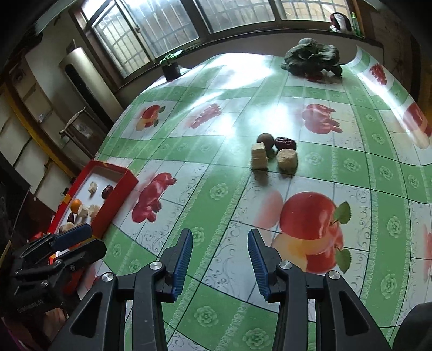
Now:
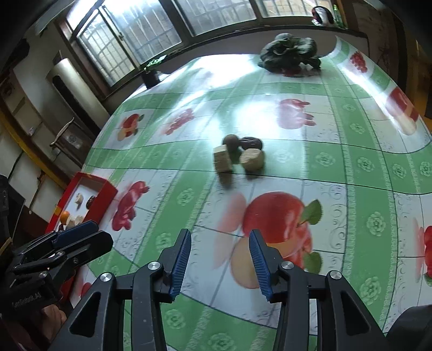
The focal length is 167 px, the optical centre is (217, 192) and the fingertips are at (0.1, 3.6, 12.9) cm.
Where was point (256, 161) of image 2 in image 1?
[292, 161]
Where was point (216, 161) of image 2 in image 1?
[254, 158]
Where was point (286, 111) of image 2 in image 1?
[313, 116]
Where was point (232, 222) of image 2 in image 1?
[269, 219]
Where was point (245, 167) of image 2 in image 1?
[280, 166]
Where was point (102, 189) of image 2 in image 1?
[122, 178]
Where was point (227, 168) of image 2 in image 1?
[263, 165]
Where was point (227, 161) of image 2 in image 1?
[265, 158]
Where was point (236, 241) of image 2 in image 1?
[274, 237]
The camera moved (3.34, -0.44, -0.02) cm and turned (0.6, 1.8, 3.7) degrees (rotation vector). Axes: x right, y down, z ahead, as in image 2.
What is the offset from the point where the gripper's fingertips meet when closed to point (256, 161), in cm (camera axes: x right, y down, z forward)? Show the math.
In image 1: (292, 161)
Lens distortion: too large to triangulate
Estimated depth ~ 17.1 cm
Right of the camera = (x - centre x) * depth / focal length = (256 - 217) * 17.1 / 167 = 4.0 cm
Down from the camera = (y - centre y) * depth / focal length = (161 - 192) * 17.1 / 167 = -3.2 cm
From the fingertips = (right, down, depth) - fingertips = (4.0, -3.2, 17.1) - (0.1, 3.6, 12.9) = (3.9, -6.8, 4.2) cm
Would closing now pinch that exact spot? no
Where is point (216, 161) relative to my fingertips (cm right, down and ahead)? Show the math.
In image 1: (254, 158)
Lens distortion: small
Without the rotation = (254, 158) rotated by (-0.6, -1.8, -3.7) degrees = (246, 158)
Shift in x = 246 - 216 = 30 px
Pixels from centre = 246 - 217 = 29 px
Depth = (focal length * move right - pixels from centre * move ahead) / shift = (167 * 3.34 - 29 * (-0.02)) / 30 = (557.78 - (-0.58)) / 30 = 558.36 / 30 = 18.6 cm
Right of the camera = (x - centre x) * depth / focal length = (216 - 217) * 18.6 / 167 = -0.1 cm
Down from the camera = (y - centre y) * depth / focal length = (161 - 192) * 18.6 / 167 = -3.5 cm
From the fingertips = (right, down, depth) - fingertips = (-0.1, -3.5, 18.6) - (0.1, 3.6, 12.9) = (-0.2, -7.1, 5.7) cm
Would closing now pinch that exact spot? no
